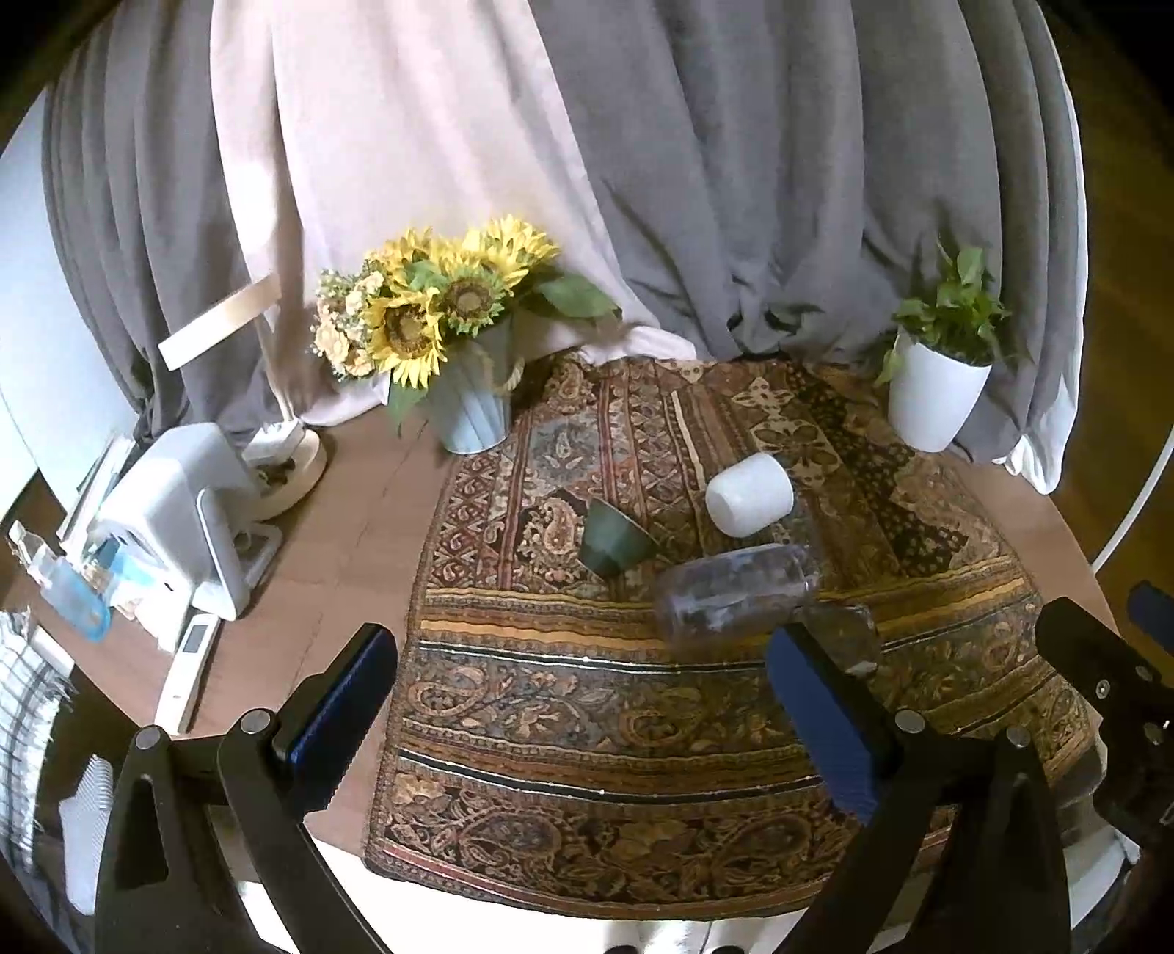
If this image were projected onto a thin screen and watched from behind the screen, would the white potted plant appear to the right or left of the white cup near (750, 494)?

left

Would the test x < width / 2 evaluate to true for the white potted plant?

no

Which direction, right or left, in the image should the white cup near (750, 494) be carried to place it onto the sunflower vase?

left

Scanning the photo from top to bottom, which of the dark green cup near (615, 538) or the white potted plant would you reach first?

the white potted plant

